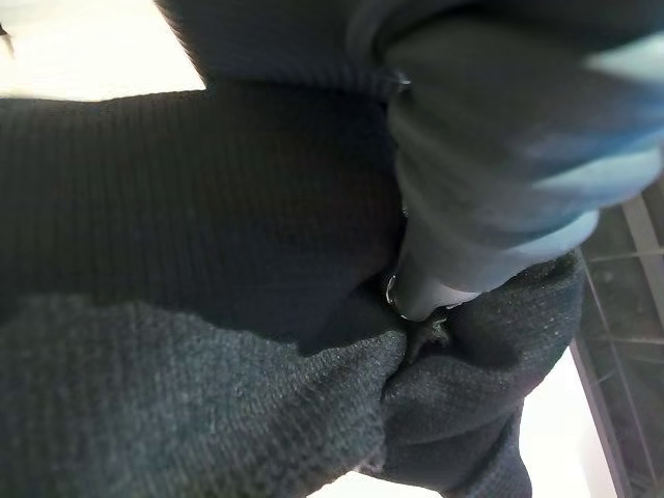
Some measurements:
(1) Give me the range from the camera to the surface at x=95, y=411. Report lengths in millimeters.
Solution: ~60 mm
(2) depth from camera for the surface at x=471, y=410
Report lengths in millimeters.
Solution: ~86 mm
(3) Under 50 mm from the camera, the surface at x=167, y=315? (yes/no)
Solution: no
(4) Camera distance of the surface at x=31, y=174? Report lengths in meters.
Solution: ~0.067 m
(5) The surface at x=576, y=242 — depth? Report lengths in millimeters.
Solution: ~65 mm
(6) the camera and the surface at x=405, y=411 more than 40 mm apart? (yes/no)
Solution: yes
